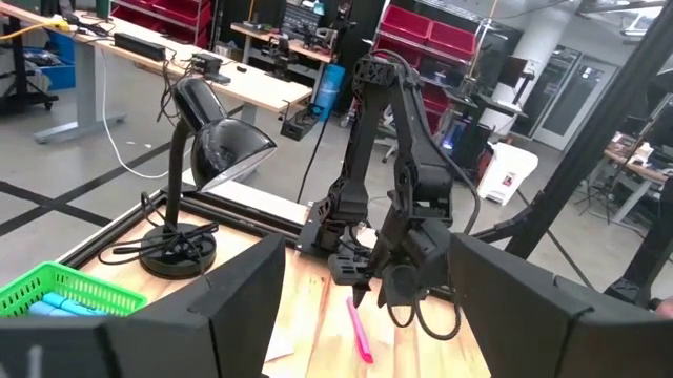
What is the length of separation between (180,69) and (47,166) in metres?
1.067

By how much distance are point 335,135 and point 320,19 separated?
56.01 inches

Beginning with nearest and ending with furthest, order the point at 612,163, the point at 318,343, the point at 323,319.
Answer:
the point at 318,343 < the point at 323,319 < the point at 612,163

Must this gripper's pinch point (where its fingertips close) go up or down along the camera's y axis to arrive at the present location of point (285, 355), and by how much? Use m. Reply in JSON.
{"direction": "down", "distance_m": 0.229}

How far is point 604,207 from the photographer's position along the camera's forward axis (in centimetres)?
479.8

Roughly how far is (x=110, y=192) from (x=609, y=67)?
6.019 meters

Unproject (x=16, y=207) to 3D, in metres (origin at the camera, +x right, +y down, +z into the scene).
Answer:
(-1.633, 0.077, 1.703)

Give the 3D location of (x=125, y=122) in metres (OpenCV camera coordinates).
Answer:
(-1.798, -0.588, 2.838)

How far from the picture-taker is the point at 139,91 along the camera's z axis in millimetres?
3472

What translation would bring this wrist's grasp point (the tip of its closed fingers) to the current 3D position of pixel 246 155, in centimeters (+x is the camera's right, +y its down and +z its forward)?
(-13.4, -6.8, 34.5)

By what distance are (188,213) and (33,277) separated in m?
0.305

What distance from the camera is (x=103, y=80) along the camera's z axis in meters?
2.502

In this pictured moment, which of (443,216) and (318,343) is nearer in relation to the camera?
(443,216)

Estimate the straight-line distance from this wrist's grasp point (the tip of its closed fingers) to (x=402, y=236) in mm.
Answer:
379

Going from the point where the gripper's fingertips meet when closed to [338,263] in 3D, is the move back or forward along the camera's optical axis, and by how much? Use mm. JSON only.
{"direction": "forward", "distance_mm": 418}

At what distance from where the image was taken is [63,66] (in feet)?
9.431

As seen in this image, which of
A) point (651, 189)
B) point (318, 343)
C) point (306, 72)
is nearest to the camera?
point (318, 343)

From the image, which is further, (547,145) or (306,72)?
(547,145)

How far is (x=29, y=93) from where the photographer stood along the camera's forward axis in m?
2.482

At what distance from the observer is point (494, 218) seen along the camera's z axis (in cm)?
343.4

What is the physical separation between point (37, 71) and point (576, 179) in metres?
3.403

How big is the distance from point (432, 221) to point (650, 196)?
567.2cm

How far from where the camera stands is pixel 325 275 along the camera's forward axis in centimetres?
69.7

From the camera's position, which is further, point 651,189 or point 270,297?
point 651,189

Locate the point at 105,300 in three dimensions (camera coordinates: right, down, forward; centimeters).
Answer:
(-32.2, 15.0, 46.5)

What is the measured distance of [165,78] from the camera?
72.92 inches

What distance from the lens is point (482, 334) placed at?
87 mm
